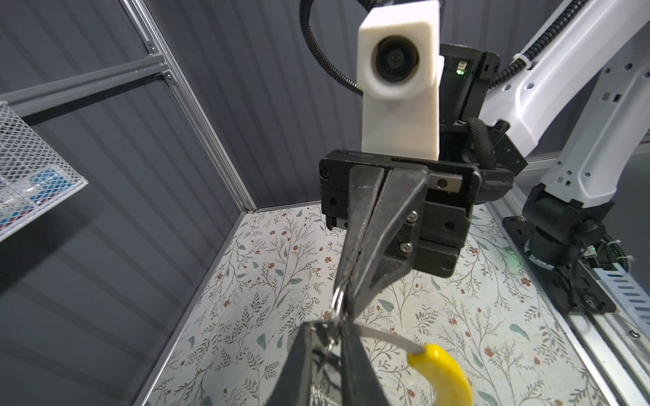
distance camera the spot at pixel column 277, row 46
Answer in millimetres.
543 millimetres

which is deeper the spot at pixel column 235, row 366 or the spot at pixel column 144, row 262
The spot at pixel column 144, row 262

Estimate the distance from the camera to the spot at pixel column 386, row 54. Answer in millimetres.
111 millimetres

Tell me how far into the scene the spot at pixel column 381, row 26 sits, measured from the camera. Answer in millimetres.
103 millimetres

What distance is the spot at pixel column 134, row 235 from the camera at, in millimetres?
482 millimetres

